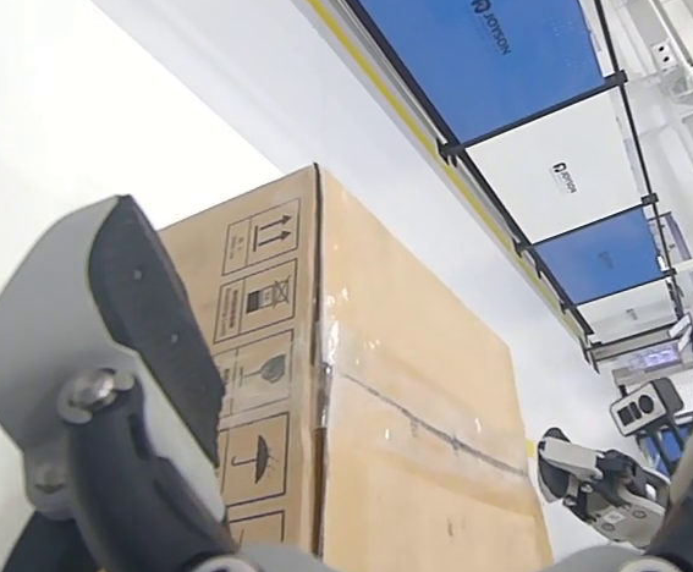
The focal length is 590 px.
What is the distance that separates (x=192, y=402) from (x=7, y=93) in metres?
0.34

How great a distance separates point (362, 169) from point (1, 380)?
234.0 centimetres

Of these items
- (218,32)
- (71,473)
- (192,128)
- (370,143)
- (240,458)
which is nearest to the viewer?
(71,473)

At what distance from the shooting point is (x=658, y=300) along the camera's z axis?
4891 millimetres

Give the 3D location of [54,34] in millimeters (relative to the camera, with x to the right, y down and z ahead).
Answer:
(-199, -171, 404)

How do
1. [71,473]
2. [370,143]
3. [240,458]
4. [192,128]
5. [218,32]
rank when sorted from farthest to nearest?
[370,143] > [218,32] > [192,128] > [240,458] > [71,473]

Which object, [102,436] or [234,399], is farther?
[234,399]

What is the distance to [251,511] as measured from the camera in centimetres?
24.9

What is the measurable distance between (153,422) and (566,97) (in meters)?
3.21

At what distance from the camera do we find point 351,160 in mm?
2299

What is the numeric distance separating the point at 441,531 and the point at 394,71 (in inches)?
112.39

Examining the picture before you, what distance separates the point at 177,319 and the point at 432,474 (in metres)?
0.25

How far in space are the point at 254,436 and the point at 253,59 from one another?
1820mm

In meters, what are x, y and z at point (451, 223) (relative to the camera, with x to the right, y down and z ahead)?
(0.587, -0.348, 3.210)

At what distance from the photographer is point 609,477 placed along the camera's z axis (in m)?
0.49

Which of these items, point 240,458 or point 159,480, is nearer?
point 159,480

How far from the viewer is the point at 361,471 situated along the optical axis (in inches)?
10.74

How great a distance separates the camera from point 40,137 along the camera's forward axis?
37.8 centimetres

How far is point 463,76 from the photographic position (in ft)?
9.20

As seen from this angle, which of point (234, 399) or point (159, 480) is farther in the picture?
point (234, 399)

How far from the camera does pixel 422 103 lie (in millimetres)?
2976

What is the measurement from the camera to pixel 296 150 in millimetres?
1958

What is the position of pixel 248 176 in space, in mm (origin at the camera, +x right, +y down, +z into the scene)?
(-91, -103, 560)
